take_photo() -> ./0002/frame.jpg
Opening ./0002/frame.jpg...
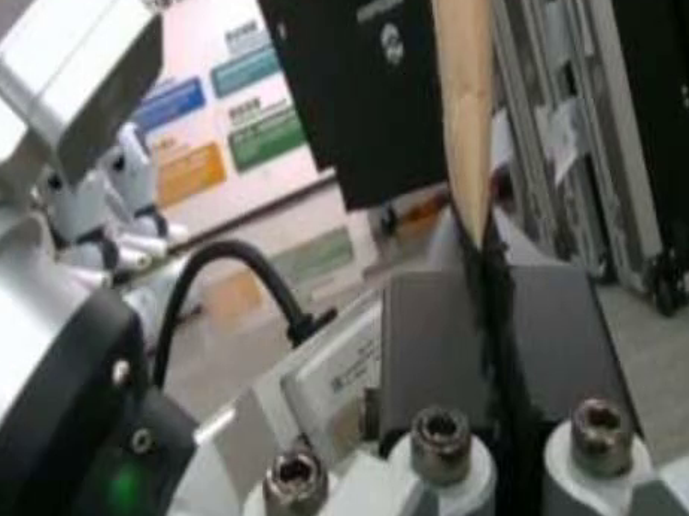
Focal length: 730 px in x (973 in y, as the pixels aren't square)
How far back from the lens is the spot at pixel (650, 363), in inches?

Roughly 46.2 in.

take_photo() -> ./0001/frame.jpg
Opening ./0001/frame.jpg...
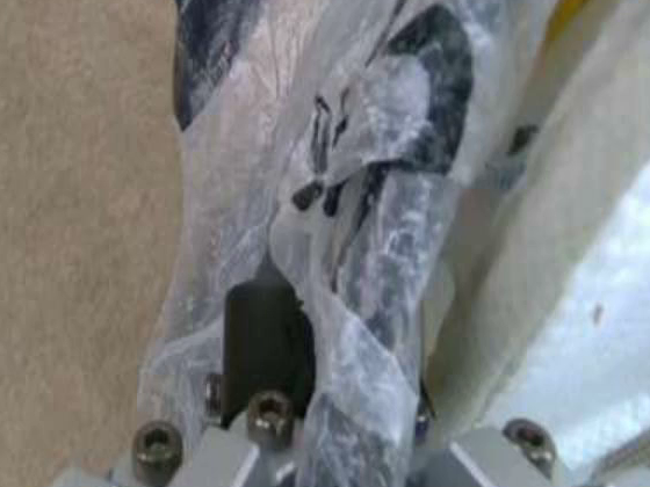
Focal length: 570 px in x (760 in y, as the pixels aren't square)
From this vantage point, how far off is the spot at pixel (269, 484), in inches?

Roughly 3.7 in.

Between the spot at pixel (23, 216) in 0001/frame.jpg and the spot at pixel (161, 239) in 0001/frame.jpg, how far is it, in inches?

Roughly 3.7 in.

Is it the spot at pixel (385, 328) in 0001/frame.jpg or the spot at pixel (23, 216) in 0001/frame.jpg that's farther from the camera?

The spot at pixel (23, 216) in 0001/frame.jpg.

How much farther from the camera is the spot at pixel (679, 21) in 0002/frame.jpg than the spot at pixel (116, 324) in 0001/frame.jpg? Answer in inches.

35.3 in.

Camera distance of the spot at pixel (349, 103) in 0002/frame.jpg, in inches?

Roughly 128.5 in.

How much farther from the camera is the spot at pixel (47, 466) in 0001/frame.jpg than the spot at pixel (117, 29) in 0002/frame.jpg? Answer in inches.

3.0 in.

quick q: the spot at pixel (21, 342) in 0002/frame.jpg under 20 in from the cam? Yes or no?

Yes.

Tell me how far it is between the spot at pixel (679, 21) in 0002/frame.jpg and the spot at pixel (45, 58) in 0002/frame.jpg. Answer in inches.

Roughly 49.7 in.

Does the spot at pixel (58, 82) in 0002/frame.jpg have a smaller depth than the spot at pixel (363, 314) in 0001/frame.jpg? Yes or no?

No.

